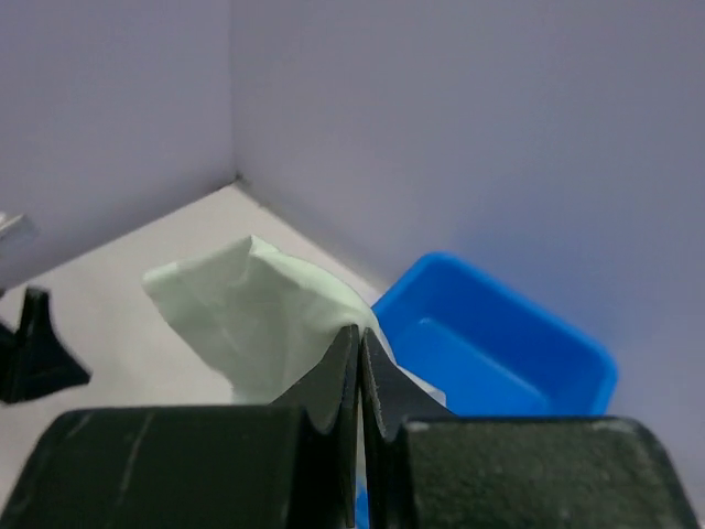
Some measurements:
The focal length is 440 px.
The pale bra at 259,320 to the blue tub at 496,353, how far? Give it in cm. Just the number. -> 58.4
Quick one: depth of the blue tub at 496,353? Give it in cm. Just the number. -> 68.2
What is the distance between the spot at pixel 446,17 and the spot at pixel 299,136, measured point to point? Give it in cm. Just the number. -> 33.9
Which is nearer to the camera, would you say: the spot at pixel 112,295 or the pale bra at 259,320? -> pale bra at 259,320
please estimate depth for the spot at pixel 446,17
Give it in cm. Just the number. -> 49.8
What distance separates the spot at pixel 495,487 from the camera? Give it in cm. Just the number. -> 3.0
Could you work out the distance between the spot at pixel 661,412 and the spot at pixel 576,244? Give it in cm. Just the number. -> 26.3
